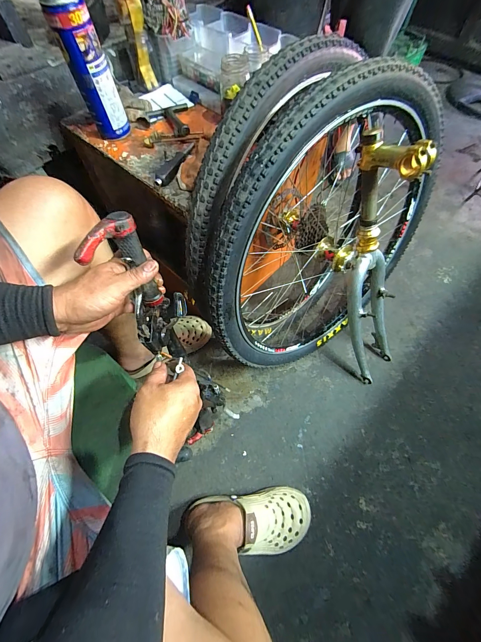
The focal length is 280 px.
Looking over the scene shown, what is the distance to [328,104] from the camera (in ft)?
1.248

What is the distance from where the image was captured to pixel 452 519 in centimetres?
68.4

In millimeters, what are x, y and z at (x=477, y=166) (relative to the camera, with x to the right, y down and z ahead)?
(1143, -745, 1343)

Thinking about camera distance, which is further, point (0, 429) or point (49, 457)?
point (49, 457)

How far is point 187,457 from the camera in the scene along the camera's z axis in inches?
28.12

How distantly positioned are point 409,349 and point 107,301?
2.962 ft

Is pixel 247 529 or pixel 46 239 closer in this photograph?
pixel 46 239

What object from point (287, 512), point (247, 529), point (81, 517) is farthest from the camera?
point (287, 512)

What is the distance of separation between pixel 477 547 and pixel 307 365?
0.565 meters

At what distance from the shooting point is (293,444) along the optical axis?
76.0cm

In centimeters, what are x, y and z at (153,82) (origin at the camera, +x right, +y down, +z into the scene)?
(-21.2, -58.2, 67.9)

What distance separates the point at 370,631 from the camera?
604mm

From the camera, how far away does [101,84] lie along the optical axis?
1.659 ft

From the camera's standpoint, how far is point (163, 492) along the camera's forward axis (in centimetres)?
28.8

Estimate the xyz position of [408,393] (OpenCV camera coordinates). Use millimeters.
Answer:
(501, 216, 828)

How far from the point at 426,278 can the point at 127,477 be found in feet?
3.686

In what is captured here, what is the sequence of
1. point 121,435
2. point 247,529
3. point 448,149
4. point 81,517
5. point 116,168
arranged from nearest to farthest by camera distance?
point 81,517, point 121,435, point 247,529, point 116,168, point 448,149

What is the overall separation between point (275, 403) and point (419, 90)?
738 millimetres

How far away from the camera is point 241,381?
2.738ft

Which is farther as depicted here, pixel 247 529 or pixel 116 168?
pixel 116 168

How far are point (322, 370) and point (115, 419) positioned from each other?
59.4 centimetres

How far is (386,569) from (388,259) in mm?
775

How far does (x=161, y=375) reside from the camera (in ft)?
1.261
